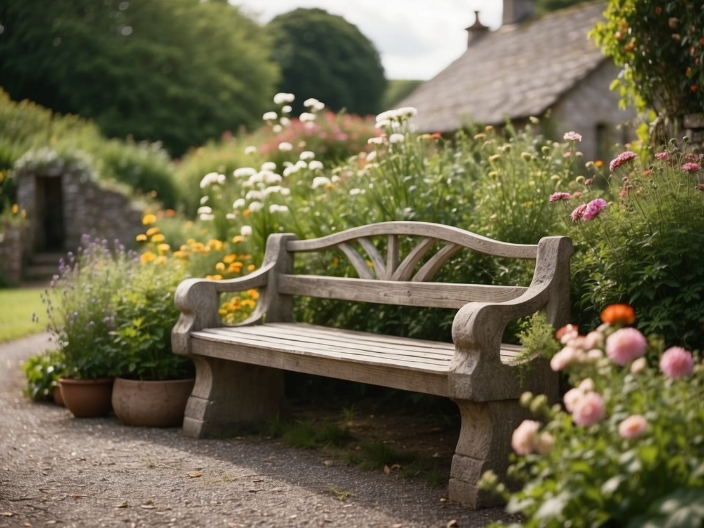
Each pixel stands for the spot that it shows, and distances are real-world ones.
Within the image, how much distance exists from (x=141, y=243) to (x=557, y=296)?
10846mm

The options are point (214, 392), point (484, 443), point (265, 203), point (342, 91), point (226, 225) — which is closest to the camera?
point (484, 443)

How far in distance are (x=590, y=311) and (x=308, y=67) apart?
37641 millimetres

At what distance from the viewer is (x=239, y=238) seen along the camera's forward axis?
6280 mm

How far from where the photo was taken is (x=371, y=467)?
4.10 meters

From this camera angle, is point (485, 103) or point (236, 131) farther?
point (236, 131)

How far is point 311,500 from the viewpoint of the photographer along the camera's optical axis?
360 cm

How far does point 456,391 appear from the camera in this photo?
3.40m

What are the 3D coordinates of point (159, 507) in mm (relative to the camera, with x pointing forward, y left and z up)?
(3544, 824, -1039)

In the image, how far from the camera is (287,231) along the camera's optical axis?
6184mm

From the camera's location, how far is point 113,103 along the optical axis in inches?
1131

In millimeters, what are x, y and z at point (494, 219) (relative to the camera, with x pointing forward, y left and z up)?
(4701, -812, 251)

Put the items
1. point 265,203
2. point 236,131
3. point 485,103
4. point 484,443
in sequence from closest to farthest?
1. point 484,443
2. point 265,203
3. point 485,103
4. point 236,131

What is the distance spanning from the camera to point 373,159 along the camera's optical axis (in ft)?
19.2

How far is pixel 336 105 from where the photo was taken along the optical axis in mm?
40069

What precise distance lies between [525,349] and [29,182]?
12.9 m

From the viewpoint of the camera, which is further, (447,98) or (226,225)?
(447,98)

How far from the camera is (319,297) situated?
5.49 m

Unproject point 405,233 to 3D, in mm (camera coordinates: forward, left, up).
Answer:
(4439, -289, 162)

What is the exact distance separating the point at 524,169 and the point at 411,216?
2.46ft

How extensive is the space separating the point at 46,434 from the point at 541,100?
33.5ft

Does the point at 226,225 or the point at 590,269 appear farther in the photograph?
the point at 226,225

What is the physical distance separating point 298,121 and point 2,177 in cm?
544
